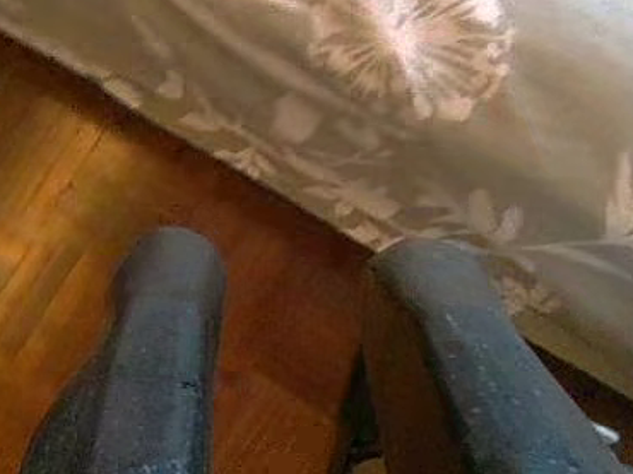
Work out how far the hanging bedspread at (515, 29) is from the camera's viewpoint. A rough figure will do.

27 centimetres, roughly.

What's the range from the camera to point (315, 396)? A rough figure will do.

Depth: 69 centimetres.

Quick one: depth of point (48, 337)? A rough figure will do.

About 68 centimetres from the camera.

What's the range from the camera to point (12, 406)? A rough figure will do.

I'd estimate 68 centimetres.

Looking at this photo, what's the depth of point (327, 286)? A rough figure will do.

About 70 centimetres from the camera.

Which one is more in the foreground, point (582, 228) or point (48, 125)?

Looks like point (582, 228).

